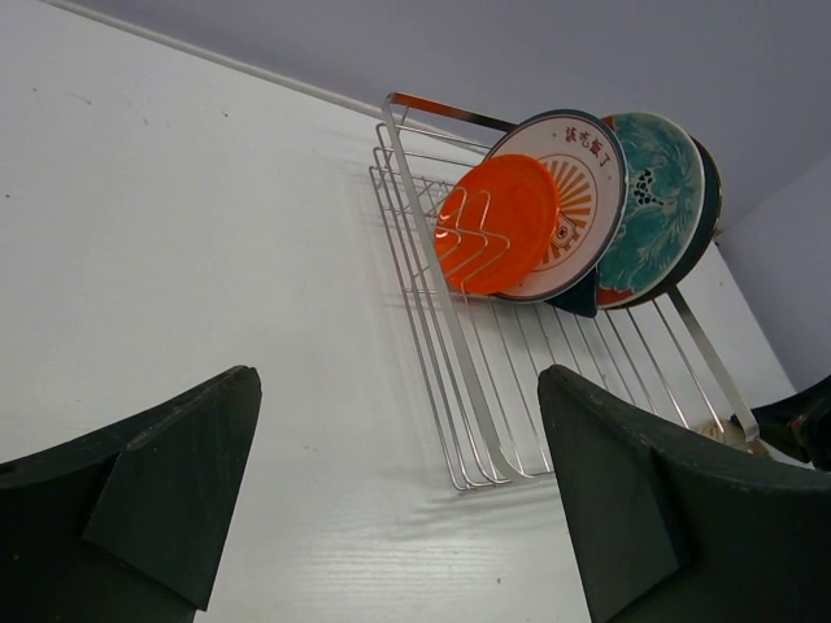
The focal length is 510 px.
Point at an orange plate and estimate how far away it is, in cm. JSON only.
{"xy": [497, 217], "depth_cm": 52.2}
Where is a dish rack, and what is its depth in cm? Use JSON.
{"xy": [483, 347], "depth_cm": 53.1}
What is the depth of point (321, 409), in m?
0.416
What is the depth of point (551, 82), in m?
0.695
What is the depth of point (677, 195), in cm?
49.1
